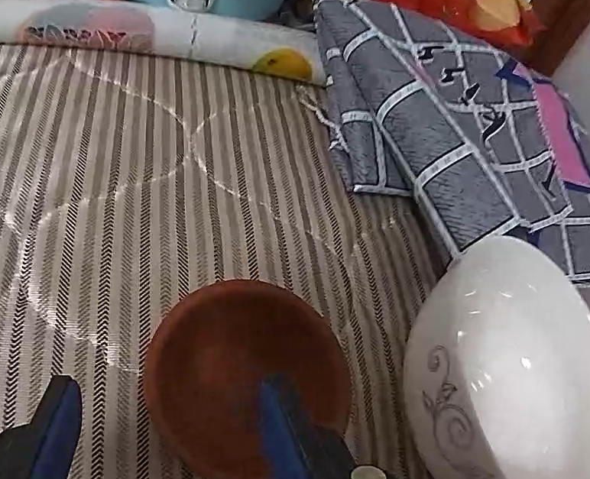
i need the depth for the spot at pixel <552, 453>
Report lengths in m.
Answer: 0.186 m
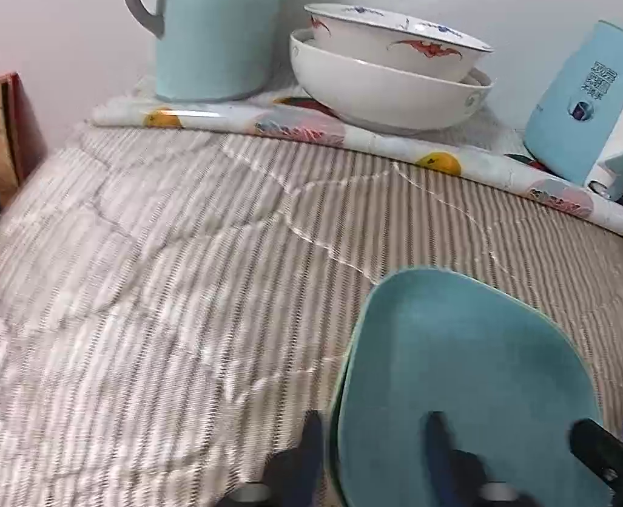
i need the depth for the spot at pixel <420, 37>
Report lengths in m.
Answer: 0.240 m
